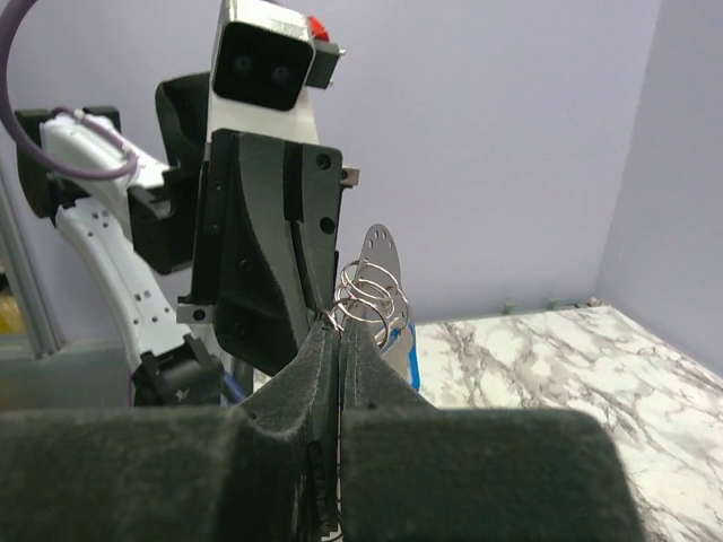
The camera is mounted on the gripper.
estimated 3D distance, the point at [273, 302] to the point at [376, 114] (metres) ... 0.584
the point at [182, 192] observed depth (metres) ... 0.309
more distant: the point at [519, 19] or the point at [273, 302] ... point at [519, 19]
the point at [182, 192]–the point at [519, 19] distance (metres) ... 0.631
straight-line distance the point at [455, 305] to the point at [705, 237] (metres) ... 0.426
